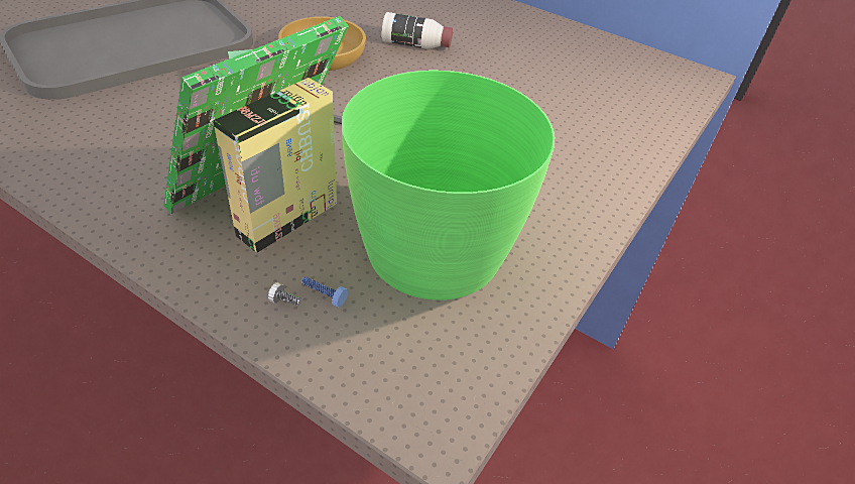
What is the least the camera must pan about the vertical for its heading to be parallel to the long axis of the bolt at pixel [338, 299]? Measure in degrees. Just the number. 67
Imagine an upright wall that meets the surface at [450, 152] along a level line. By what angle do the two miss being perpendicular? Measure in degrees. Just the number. 80
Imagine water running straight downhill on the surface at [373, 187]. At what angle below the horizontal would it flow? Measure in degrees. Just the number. 87
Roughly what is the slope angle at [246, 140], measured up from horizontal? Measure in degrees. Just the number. 90
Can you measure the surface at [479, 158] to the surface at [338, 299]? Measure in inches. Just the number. 9
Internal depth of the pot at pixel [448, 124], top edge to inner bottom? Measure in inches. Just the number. 6
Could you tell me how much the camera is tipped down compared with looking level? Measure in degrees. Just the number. 44
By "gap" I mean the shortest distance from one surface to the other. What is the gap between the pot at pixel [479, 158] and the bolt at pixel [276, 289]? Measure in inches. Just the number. 3
